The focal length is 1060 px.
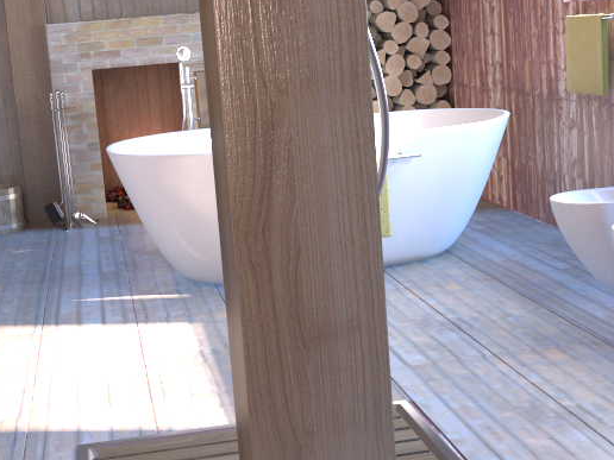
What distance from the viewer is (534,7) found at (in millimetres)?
5585

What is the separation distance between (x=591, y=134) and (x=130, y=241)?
2631mm

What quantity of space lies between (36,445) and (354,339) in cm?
160

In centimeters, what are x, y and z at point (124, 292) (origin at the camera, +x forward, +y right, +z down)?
(488, -85, 29)

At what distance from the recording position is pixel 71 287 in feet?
16.6

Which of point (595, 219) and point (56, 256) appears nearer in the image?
point (595, 219)

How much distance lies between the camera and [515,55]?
5.92m

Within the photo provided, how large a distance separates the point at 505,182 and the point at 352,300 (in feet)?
15.1

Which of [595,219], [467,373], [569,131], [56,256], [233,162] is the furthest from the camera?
[56,256]

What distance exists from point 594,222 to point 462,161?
798mm

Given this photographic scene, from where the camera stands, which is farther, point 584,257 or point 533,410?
point 584,257

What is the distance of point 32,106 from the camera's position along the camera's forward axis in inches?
269

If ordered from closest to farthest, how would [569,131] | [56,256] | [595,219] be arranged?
[595,219] < [569,131] < [56,256]

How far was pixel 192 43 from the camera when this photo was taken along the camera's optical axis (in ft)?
22.6

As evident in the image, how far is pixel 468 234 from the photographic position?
5.60 meters

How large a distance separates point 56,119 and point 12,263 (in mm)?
1386

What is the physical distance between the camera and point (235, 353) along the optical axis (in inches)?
77.7

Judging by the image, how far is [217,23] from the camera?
1711 mm

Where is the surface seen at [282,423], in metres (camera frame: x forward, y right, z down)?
(1.86, -0.04, 0.34)

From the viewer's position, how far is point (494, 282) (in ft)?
15.1

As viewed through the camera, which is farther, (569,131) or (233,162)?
(569,131)

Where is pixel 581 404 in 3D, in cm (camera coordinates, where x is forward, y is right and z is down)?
(315, 80, 51)

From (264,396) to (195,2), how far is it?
5.55 metres
